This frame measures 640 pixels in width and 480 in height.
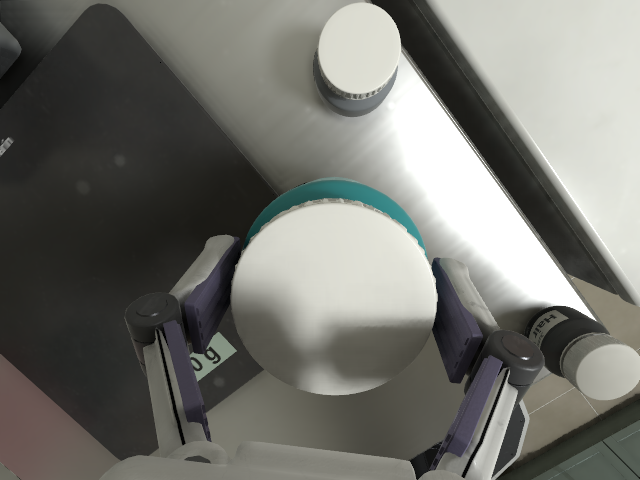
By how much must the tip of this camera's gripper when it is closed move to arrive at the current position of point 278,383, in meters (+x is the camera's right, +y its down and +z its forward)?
(-0.047, 0.129, 0.174)

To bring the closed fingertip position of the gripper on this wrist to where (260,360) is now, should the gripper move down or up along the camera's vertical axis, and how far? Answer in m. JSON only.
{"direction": "down", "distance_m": 0.028}

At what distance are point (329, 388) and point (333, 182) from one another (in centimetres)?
7.9

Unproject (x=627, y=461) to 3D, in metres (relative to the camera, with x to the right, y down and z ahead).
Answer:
(1.061, 0.764, 1.063)

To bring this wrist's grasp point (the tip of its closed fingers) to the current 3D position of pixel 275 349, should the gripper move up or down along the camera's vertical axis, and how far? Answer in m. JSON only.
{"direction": "down", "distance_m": 0.024}

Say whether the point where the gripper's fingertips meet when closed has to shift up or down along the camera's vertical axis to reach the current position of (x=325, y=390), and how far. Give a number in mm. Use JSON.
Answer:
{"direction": "down", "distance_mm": 40}

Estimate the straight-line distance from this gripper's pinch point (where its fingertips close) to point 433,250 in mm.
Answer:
168

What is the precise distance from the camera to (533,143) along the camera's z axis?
0.824 ft

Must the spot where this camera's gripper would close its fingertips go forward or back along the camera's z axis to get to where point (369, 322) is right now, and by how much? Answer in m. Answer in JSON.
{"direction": "back", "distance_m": 0.029}

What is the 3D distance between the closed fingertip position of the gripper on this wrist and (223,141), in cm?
15.9

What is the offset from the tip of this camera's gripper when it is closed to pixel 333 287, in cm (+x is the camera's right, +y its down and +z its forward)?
(-0.1, 0.0, -3.1)

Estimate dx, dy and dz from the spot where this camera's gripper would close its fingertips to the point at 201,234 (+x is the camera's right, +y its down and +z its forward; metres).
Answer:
(-0.104, -0.020, 0.119)

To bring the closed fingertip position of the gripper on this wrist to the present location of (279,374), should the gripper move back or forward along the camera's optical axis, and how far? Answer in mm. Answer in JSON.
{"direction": "back", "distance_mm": 23}

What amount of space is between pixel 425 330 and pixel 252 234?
7.7 cm

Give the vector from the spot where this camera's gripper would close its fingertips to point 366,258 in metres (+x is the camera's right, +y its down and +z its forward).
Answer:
(0.010, -0.010, -0.034)

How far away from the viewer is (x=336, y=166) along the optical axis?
0.858 feet

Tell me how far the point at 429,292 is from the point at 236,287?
0.065m

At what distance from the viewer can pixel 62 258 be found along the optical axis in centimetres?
26.5

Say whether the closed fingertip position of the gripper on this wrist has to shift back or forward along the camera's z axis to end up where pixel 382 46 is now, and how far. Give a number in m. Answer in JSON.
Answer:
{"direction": "forward", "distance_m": 0.051}

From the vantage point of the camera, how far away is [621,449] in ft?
3.602
